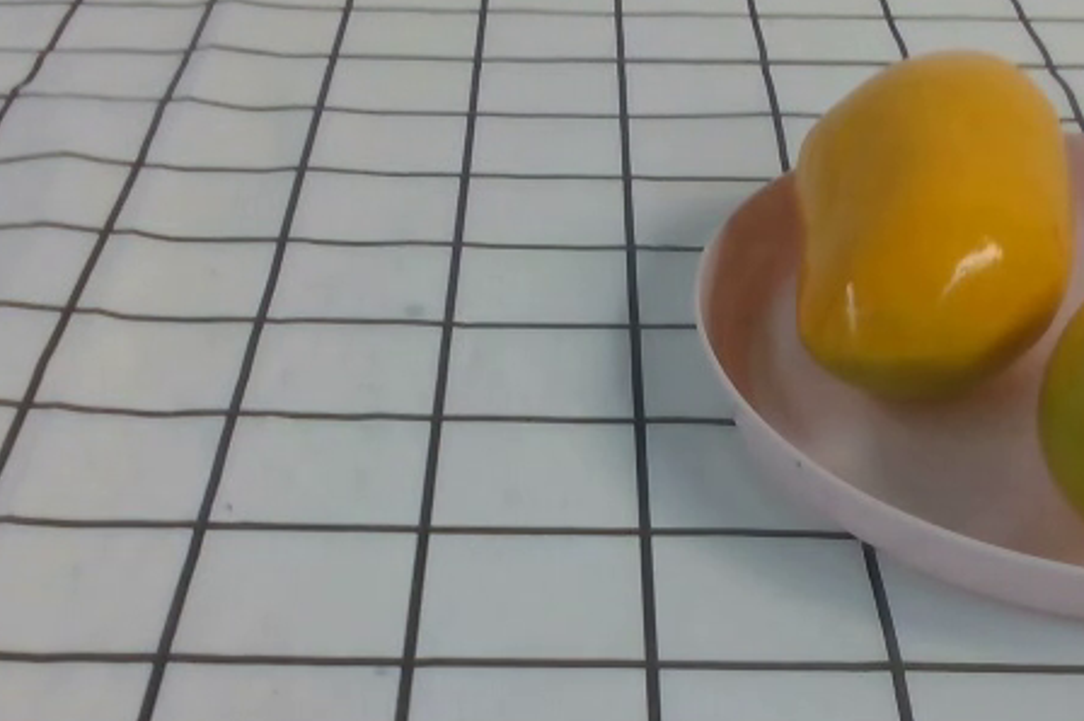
How broad is the plump orange-yellow fruit at column 935, row 199? Reply in plain English. Answer: The span of the plump orange-yellow fruit at column 935, row 199 from edge to edge is 0.057m.
